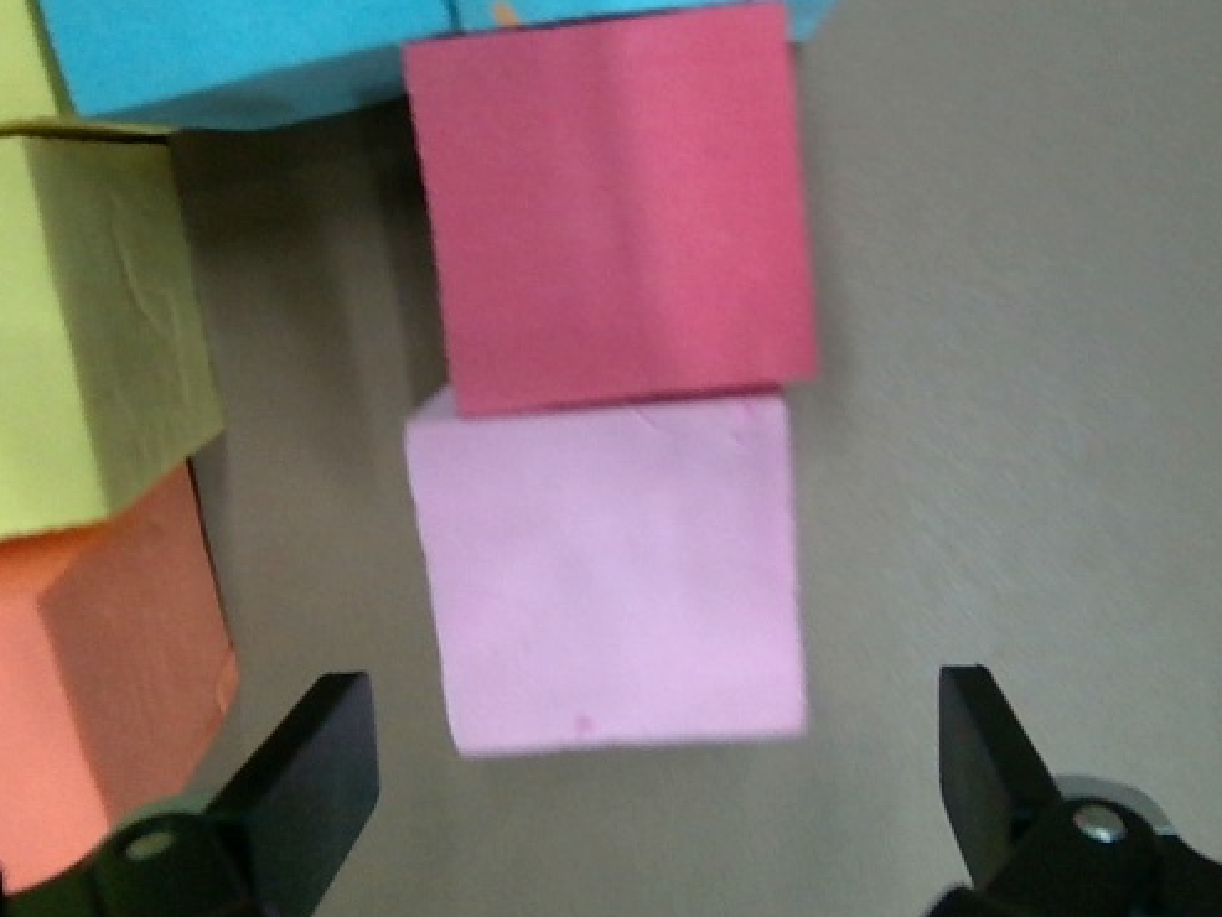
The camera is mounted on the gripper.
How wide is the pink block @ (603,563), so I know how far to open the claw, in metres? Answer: 0.062 m
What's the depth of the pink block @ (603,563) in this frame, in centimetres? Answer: 16.2 cm
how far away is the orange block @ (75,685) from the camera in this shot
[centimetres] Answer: 16.4 cm
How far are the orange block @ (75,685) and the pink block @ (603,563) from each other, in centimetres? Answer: 9.4 cm
